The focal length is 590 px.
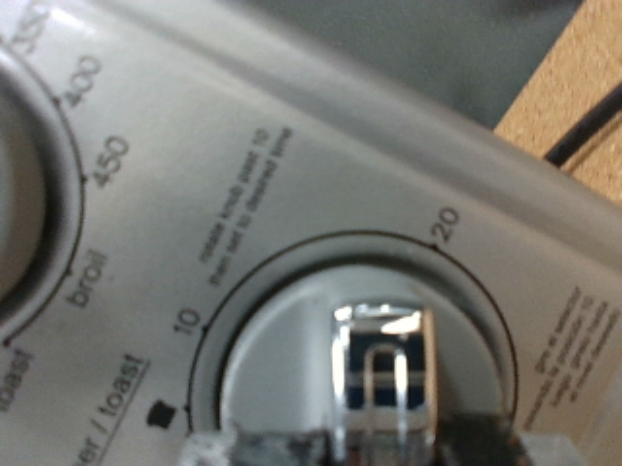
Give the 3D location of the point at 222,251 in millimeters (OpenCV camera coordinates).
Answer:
(-12, 2, 73)

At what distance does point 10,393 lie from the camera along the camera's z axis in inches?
2.83

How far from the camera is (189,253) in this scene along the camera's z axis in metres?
0.073

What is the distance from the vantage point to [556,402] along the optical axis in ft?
0.269

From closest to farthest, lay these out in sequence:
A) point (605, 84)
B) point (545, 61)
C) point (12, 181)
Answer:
point (12, 181), point (605, 84), point (545, 61)

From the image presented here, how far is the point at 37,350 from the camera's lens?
0.072 metres

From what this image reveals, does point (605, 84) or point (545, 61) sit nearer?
point (605, 84)

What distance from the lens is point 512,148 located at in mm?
79

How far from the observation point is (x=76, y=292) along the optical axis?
0.071 meters

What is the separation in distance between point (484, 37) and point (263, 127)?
284 mm

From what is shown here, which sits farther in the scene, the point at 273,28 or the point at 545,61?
the point at 545,61

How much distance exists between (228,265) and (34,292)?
0.023m

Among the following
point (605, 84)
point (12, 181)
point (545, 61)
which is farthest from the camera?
point (545, 61)

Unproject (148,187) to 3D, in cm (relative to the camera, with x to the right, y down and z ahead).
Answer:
(-2.1, -0.5, 7.1)

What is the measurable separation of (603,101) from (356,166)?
19.7cm

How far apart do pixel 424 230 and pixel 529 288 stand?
0.054 ft

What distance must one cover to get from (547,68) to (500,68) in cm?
2.9

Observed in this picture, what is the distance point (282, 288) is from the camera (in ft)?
0.245

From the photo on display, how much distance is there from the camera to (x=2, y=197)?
65mm

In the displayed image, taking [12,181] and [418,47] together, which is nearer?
[12,181]

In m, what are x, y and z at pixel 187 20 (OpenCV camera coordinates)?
(-0.016, -0.025, 0.070)

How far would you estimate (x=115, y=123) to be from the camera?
0.230ft

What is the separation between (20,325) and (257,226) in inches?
1.20
